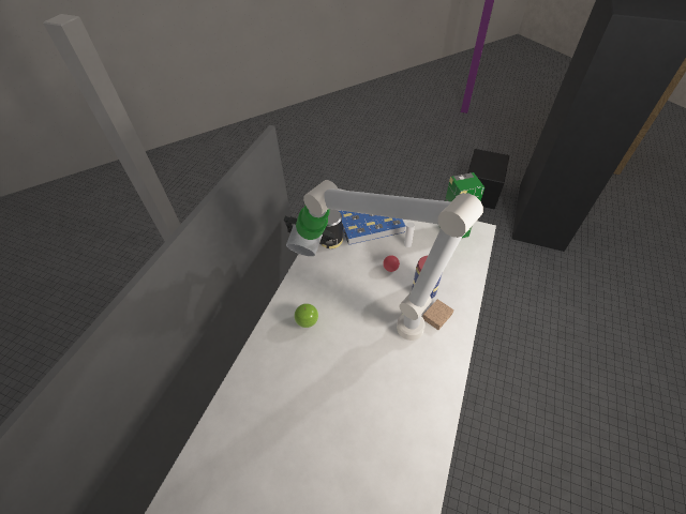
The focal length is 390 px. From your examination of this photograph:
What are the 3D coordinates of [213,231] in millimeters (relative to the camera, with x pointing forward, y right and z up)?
(1157, -380, 74)

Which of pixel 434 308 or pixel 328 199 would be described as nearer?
pixel 328 199

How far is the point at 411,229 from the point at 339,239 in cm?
22.0

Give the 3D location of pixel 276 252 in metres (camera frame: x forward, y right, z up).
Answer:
(1.610, -0.274, 0.020)

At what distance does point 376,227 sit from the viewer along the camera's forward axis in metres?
1.251

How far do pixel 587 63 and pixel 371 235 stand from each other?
1.274 meters

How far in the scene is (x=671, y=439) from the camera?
1681mm

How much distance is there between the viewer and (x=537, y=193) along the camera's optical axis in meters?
2.133

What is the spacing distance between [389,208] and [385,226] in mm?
522

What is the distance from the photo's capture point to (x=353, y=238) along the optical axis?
122.9 centimetres

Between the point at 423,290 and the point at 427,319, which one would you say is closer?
the point at 423,290

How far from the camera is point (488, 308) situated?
2118 millimetres

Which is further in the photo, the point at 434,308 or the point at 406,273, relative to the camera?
the point at 406,273

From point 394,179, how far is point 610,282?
1464 mm

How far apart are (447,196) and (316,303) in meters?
0.502

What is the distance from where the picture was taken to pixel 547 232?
230.0 centimetres

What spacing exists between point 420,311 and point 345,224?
17.55 inches

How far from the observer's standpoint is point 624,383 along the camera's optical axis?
1.840m

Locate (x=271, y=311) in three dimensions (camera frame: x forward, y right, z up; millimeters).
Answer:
(1095, -198, -151)

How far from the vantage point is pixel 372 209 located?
0.756 meters

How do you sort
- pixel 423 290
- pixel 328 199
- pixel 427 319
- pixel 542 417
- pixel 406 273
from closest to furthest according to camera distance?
pixel 328 199, pixel 423 290, pixel 427 319, pixel 406 273, pixel 542 417

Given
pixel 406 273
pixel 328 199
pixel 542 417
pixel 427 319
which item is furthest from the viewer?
pixel 542 417

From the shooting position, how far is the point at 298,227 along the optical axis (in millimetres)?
989
